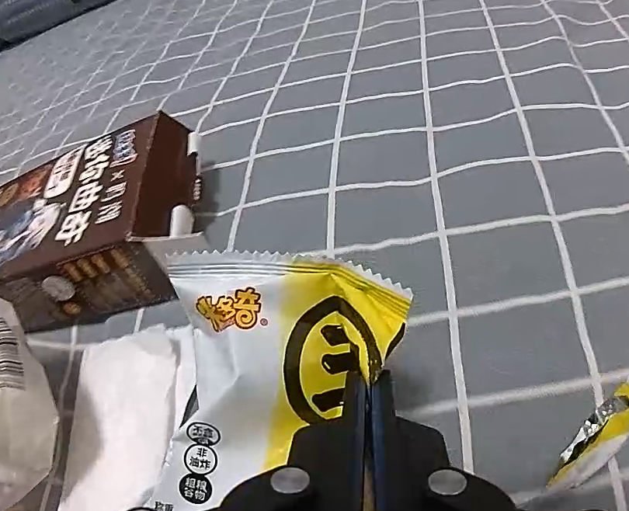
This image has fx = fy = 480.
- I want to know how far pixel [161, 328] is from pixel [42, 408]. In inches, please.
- 3 in
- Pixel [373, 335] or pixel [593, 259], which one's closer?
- pixel [373, 335]
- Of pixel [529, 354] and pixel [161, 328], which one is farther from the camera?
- pixel [161, 328]
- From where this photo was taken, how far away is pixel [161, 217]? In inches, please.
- 8 in
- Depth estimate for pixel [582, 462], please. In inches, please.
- 5 in
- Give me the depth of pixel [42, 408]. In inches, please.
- 6 in
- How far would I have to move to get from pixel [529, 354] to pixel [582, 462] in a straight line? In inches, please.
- 2 in
